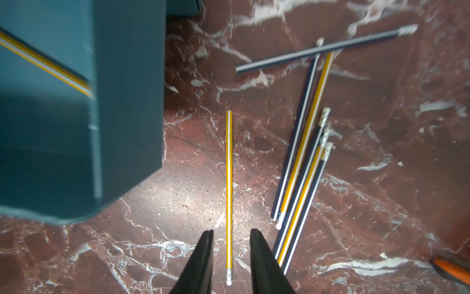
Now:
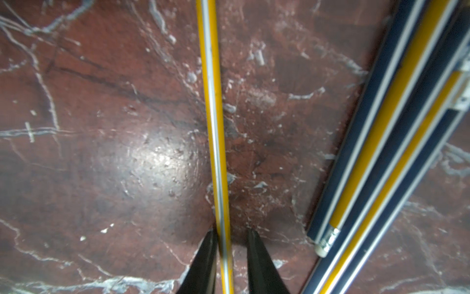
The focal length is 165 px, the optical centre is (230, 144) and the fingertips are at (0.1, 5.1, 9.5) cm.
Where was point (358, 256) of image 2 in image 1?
[296, 230]
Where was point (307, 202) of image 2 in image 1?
[270, 199]
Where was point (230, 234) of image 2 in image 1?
[233, 216]
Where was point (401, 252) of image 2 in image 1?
[322, 233]
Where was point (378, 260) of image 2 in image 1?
[310, 237]
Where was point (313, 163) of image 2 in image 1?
[271, 180]
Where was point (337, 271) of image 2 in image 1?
[287, 239]
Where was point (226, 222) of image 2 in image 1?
[231, 207]
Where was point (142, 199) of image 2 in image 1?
[193, 193]
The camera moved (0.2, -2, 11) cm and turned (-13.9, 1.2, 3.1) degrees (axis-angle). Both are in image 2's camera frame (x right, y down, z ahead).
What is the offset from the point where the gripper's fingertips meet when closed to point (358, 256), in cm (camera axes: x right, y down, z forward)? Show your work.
Same point in image 1: (296, 230)
Lens distortion: small
With the camera's turn undone = (296, 230) rotated by (13.9, -1.2, -3.1) degrees = (290, 180)
Disparity in y = 180 − 256 = -76 px
Pixels from centre = 180 − 144 = 36 px
Depth = (focal length × move down − pixels from centre × move ahead) ÷ disparity = (165 × (-2) − 36 × 11) ÷ (-76) = (-330 − 396) ÷ (-76) = -726 ÷ (-76) = 9.6 cm
Right of the camera ≈ 7.4 cm
Down from the camera ≈ 6.0 cm
Offset = (right, down, depth) − fingertips = (7.4, 6.0, 9.6) − (0.1, 5.1, 9.5) = (7.3, 0.9, 0.1) cm
Between the fingers? no
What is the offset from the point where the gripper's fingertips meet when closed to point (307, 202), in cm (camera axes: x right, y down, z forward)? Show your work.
Same point in image 1: (270, 199)
Lens distortion: small
With the camera's turn undone = (270, 199) rotated by (13.9, -1.2, -3.1) degrees = (266, 155)
Disparity in y = 155 − 202 = -47 px
Pixels from centre = 155 − 144 = 11 px
Depth = (focal length × move down − pixels from centre × move ahead) ÷ disparity = (165 × (-2) − 11 × 11) ÷ (-47) = (-330 − 121) ÷ (-47) = -451 ÷ (-47) = 9.6 cm
Right of the camera ≈ 4.4 cm
Down from the camera ≈ 3.1 cm
Offset = (right, down, depth) − fingertips = (4.4, 3.1, 9.6) − (0.1, 5.1, 9.5) = (4.3, -2.0, 0.1) cm
Between the fingers? maybe
